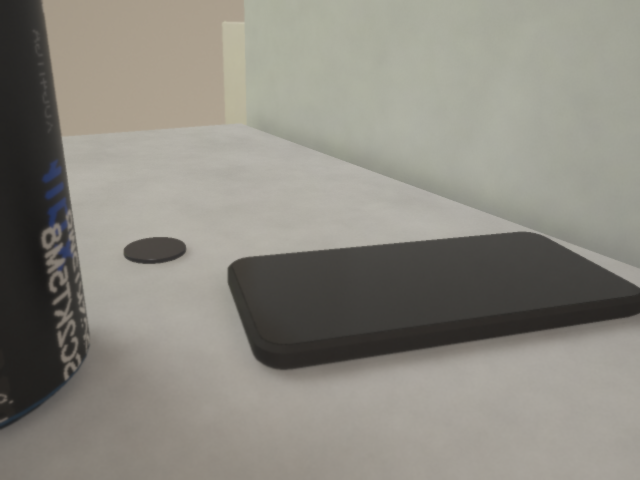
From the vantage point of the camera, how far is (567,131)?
26.4cm

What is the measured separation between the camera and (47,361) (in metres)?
0.136

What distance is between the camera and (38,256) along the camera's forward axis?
0.128 m

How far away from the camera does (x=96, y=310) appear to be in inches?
7.39

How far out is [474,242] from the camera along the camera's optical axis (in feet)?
0.768

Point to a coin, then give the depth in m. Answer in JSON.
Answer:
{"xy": [154, 250], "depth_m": 0.232}

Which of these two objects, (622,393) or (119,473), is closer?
(119,473)

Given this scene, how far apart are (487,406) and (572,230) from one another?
0.155 metres

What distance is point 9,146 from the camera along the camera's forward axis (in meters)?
0.116

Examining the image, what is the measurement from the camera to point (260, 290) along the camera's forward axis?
0.187m

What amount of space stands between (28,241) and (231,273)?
0.084 m

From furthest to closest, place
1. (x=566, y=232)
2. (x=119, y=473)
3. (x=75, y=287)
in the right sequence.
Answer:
(x=566, y=232) > (x=75, y=287) > (x=119, y=473)

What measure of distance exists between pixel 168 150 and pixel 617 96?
29.9 centimetres

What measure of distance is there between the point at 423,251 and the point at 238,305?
81 mm

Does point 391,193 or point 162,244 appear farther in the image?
point 391,193

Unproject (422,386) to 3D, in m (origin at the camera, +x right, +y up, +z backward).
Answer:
(0.028, -0.040, -0.153)

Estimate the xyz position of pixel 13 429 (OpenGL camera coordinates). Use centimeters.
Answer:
(-7.3, -4.5, -13.3)

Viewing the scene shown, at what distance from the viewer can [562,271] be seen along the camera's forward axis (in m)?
0.209
